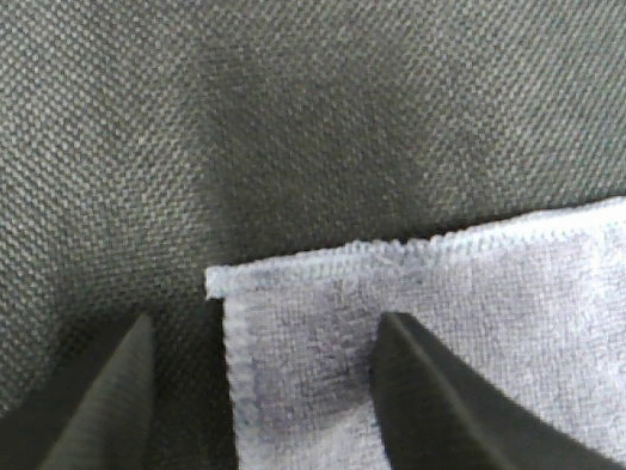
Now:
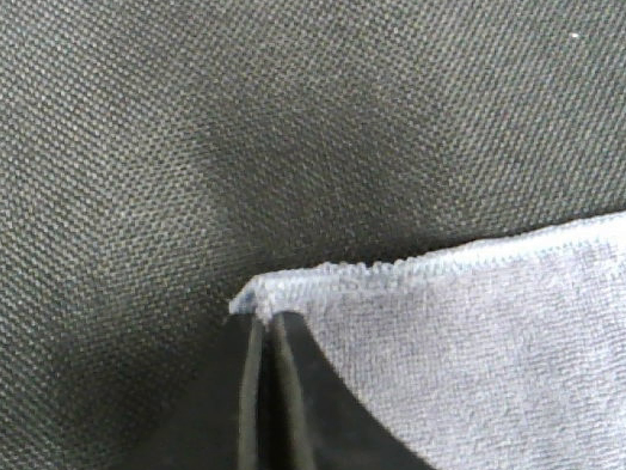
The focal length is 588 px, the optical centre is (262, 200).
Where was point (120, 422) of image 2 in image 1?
hidden
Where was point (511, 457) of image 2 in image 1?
hidden
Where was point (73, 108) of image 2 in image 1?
[90, 17]
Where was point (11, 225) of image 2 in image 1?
[14, 143]
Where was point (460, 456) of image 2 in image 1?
hidden
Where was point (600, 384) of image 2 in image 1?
out of view
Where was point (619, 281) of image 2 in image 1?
out of view
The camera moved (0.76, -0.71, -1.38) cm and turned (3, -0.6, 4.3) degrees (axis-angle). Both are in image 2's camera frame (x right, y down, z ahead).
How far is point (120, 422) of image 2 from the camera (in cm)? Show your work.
In image 1: hidden, so can't triangulate
Estimated depth: about 13.1 cm
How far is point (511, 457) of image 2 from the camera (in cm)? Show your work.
In image 1: hidden, so can't triangulate
Estimated depth: about 13.0 cm
